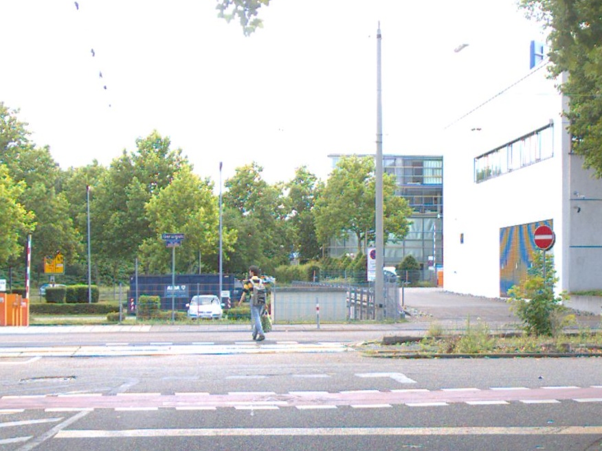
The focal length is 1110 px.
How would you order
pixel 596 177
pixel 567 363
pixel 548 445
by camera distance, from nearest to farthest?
1. pixel 548 445
2. pixel 567 363
3. pixel 596 177

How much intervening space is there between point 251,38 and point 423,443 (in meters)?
5.28

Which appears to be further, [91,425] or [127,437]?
[91,425]

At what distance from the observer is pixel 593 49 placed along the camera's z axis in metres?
11.4

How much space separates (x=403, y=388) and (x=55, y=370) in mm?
6706

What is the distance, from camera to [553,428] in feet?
37.3

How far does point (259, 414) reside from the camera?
12.6 meters

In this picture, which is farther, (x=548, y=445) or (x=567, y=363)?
(x=567, y=363)

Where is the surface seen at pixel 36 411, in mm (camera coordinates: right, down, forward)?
(-3005, 2024, 12773)

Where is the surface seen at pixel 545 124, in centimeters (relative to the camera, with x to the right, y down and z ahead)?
(1047, -412, 4707)

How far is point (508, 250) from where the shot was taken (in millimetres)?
53412

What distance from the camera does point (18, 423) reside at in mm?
11649

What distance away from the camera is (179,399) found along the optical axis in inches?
549

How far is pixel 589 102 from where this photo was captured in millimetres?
36988

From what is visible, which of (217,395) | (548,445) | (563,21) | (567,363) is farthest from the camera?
(567,363)

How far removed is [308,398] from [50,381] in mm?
4712

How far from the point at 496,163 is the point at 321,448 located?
4706cm

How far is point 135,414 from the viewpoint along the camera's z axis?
41.0 feet

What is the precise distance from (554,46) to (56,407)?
22.6ft

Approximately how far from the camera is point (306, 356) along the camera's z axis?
2189cm

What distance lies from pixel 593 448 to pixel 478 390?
180 inches

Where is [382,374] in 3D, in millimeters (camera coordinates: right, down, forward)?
(1269, 2211, 17151)

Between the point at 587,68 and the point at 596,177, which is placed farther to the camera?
the point at 596,177
